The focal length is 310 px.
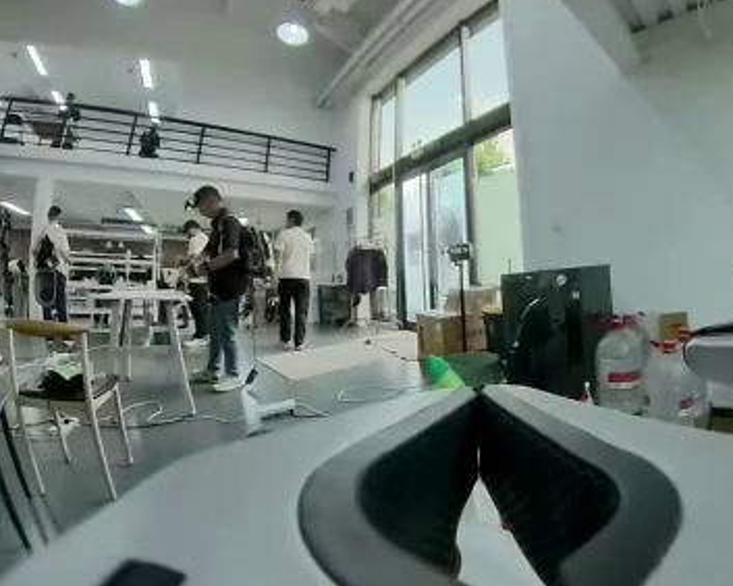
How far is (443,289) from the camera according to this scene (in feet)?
12.911

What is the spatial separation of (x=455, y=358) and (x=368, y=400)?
2.218 ft

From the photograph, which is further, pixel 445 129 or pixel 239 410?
pixel 445 129

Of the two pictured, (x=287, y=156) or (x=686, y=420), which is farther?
(x=287, y=156)

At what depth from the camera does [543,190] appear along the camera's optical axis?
7.308ft

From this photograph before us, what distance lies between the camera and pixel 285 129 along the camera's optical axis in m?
5.707

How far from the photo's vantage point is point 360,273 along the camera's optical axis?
190.68 inches

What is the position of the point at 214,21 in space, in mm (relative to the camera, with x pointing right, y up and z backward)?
(-3162, 4535, -4546)

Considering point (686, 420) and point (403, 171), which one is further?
point (403, 171)

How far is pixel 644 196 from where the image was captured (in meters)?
1.478

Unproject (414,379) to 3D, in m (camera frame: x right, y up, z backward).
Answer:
(0.363, -0.709, -2.598)

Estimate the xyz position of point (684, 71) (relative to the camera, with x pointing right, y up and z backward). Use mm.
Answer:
(1990, 1428, -1007)

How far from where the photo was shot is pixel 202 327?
4255 mm

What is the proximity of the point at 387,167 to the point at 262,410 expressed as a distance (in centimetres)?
394.9

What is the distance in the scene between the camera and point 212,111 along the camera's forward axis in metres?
5.158

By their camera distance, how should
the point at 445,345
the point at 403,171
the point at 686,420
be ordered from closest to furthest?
the point at 686,420
the point at 445,345
the point at 403,171

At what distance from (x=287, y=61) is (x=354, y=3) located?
2.072 m

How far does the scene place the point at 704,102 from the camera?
95.6cm

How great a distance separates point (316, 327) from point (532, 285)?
430.3 centimetres

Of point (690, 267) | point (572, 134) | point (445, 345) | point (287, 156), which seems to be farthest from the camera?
point (287, 156)

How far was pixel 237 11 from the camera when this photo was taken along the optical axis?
411.2cm

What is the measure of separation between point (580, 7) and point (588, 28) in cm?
19.6

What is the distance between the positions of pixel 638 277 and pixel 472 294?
1518 millimetres
